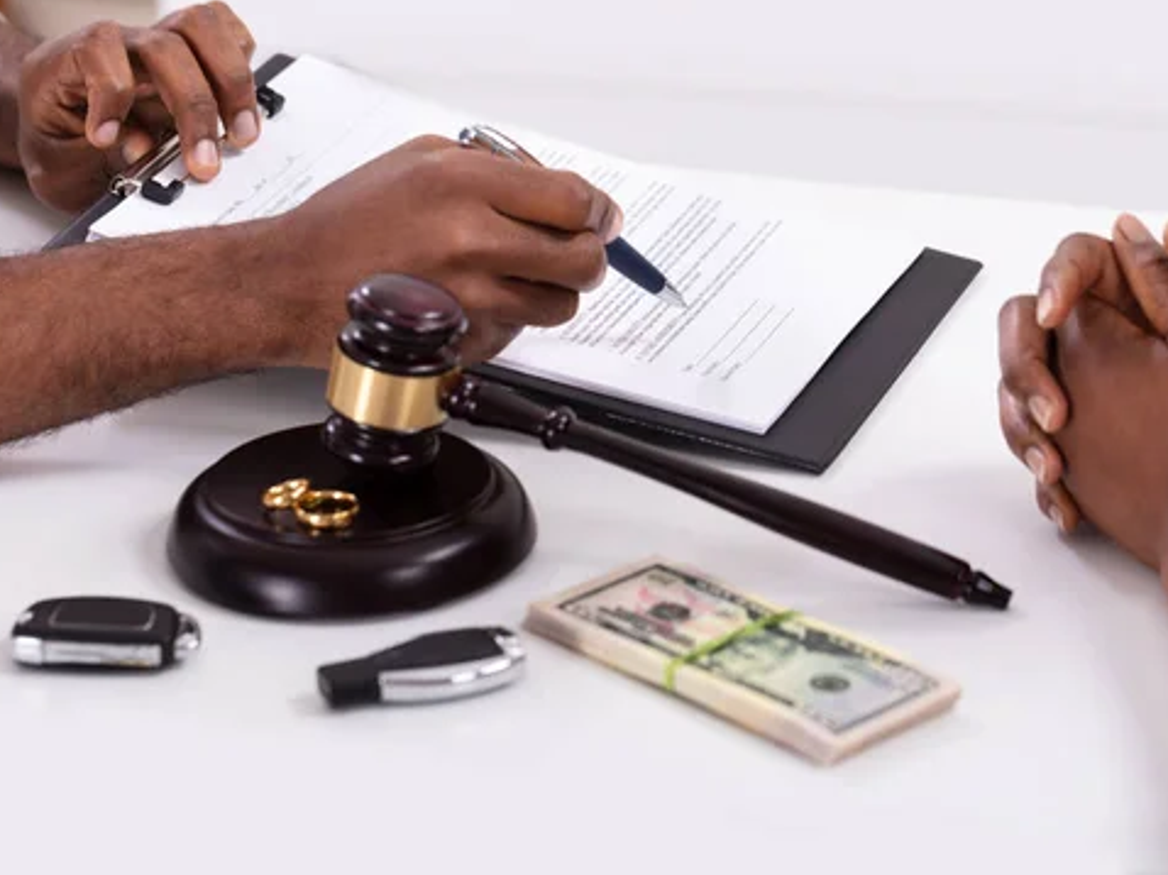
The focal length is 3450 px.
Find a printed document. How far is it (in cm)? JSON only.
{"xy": [614, 328], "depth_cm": 139.5}
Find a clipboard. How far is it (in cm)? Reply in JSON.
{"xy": [697, 436], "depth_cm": 132.5}
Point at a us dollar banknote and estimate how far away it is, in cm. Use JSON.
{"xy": [746, 658], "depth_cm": 116.2}
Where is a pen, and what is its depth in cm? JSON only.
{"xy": [614, 250], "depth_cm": 139.2}
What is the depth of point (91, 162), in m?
1.508
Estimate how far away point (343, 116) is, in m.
1.504
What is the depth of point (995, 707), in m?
1.164
